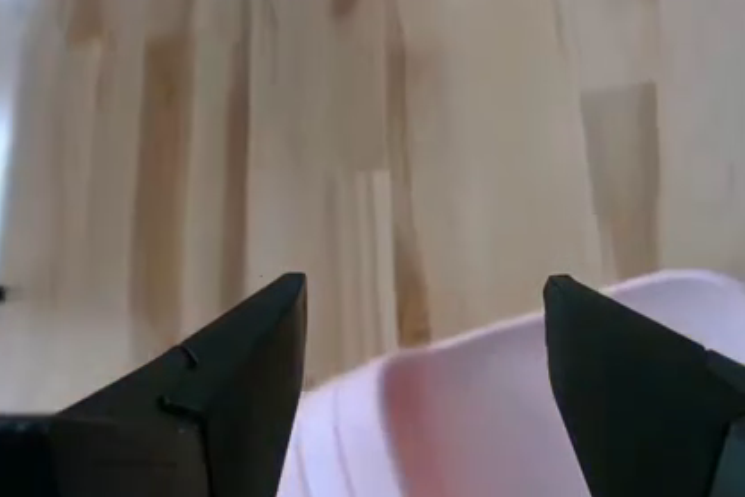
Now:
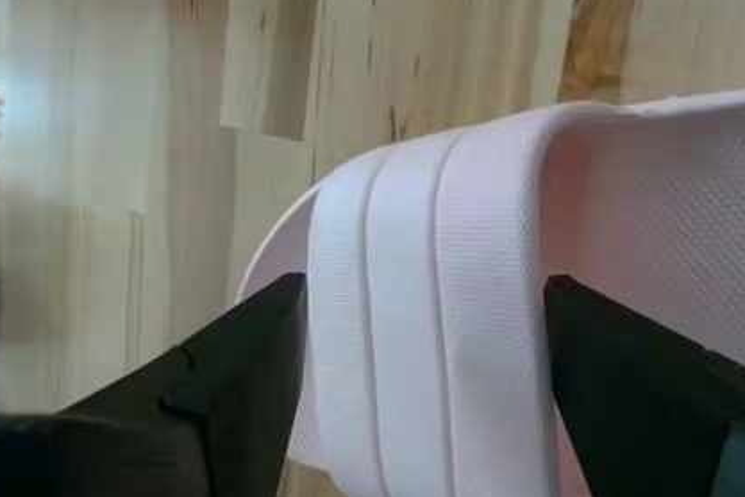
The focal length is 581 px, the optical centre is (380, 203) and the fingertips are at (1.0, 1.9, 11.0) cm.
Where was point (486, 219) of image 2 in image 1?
[364, 425]
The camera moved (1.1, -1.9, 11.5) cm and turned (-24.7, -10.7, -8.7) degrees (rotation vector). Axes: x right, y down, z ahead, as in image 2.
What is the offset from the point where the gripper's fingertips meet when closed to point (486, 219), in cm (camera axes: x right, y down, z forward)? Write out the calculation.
In image 1: (364, 425)
Lens distortion: too large to triangulate
Depth ≈ 10.9 cm
Right of the camera = (x - centre x) * depth / focal length = (486 - 380) * 10.9 / 581 = 2.0 cm
Down from the camera = (y - centre y) * depth / focal length = (219 - 203) * 10.9 / 581 = 0.3 cm
Offset = (right, down, depth) - fingertips = (2.0, 0.3, 10.9) - (1.0, 1.9, 11.0) = (1.0, -1.6, -0.1) cm
Is that point where the fingertips would close? maybe
